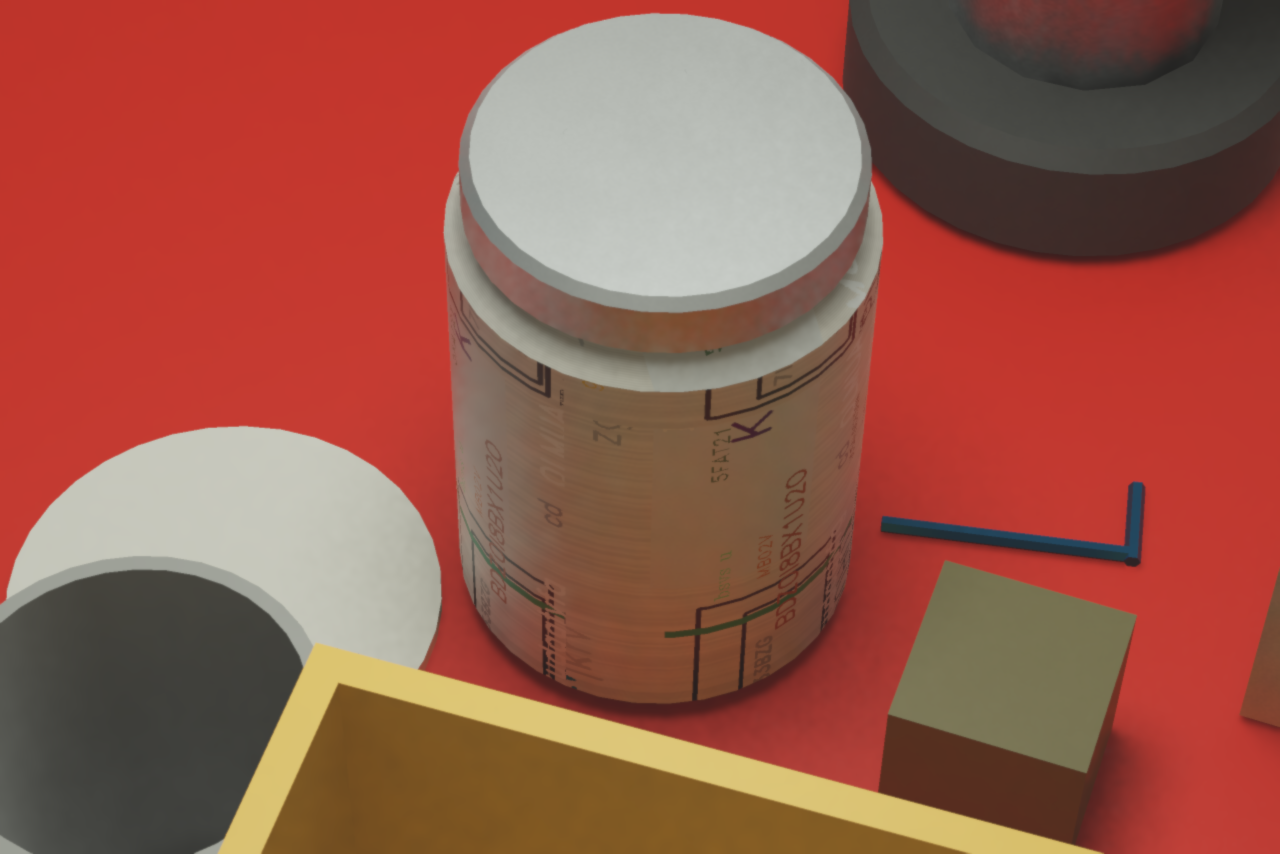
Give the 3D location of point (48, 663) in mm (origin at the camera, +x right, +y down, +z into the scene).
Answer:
(-107, 43, 586)

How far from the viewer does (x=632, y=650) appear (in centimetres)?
64.9

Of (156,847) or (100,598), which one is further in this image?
(156,847)

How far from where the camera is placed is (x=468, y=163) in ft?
1.949

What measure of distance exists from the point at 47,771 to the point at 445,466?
13.8 cm

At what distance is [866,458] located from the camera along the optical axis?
71.2 centimetres

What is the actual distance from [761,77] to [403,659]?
0.148m

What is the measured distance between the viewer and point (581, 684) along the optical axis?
0.662 metres

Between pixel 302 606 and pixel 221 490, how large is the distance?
3.6cm

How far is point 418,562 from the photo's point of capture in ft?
2.254

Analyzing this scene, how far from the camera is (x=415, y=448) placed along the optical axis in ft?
2.335

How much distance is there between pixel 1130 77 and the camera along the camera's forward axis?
734 mm

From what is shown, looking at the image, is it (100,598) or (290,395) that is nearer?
(100,598)

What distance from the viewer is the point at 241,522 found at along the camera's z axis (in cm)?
69.3

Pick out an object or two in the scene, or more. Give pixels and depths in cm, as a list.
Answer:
- jar (660, 353): 58.5 cm

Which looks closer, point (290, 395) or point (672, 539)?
point (672, 539)

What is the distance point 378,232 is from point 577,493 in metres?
0.157

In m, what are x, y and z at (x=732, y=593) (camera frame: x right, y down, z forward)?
(0.018, 0.033, 0.638)
